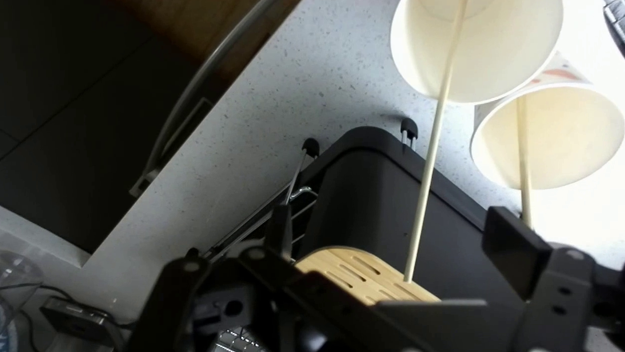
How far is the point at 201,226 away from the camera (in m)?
0.585

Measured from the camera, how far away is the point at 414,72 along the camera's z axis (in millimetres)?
229

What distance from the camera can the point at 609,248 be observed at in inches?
17.15

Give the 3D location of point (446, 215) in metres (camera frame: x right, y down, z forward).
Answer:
(0.114, 0.033, 0.308)

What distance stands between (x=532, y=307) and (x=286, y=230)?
82 mm

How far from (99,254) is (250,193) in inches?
16.98

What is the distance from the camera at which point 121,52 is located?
113.9 centimetres

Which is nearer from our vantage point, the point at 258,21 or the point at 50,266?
the point at 258,21

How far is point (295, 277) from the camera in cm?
9.7

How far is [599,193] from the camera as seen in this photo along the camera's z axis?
38.4 centimetres

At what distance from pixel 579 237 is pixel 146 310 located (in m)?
0.499

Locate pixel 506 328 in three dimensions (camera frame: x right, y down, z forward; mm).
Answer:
(46, 36, 87)

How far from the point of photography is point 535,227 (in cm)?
43.6

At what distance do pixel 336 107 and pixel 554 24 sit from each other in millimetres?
212

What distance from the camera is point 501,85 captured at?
0.220 metres

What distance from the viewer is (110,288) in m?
0.841

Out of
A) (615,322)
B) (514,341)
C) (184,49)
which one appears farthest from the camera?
(184,49)

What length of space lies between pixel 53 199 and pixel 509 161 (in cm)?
89.0

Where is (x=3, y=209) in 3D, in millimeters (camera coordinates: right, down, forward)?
(-638, 70, 763)

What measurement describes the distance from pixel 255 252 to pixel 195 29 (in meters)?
1.366

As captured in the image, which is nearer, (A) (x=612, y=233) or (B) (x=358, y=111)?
(B) (x=358, y=111)

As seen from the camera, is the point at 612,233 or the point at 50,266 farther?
the point at 50,266

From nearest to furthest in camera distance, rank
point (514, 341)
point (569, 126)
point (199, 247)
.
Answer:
point (514, 341) → point (569, 126) → point (199, 247)
